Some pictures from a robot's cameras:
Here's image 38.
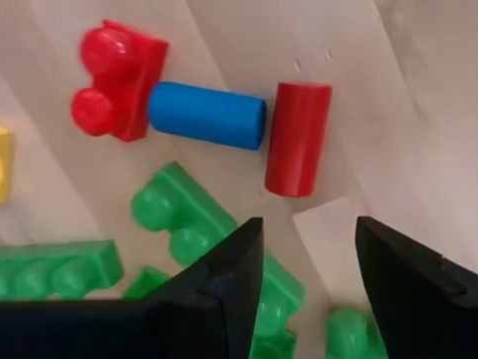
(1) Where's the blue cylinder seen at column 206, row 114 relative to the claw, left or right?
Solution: left
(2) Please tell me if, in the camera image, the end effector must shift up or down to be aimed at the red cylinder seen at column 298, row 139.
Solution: up
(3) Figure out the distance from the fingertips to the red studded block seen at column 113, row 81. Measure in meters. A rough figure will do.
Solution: 0.14
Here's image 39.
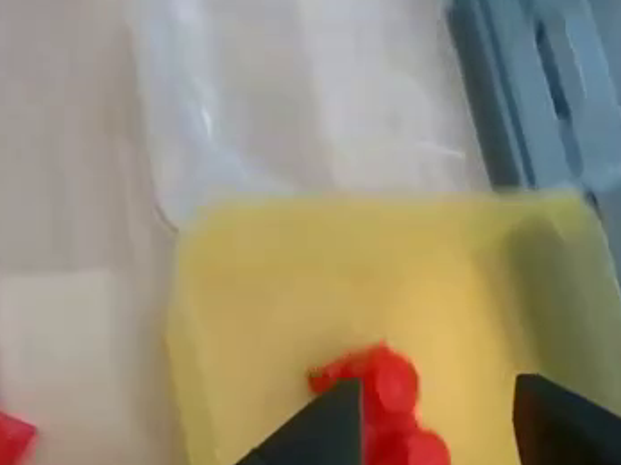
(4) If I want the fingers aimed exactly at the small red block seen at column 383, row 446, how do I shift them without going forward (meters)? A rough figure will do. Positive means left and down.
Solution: 0.01, 0.07
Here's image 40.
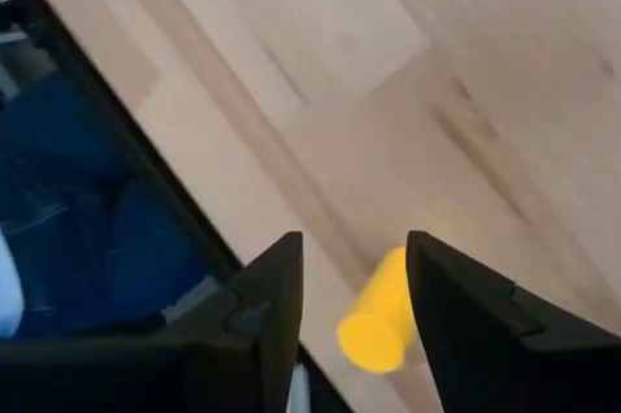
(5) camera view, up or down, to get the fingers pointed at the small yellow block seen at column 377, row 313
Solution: down
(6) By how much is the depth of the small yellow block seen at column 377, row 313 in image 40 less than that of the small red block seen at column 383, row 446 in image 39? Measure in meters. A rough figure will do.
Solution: 0.05
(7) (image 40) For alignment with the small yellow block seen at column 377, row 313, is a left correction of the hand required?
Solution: no
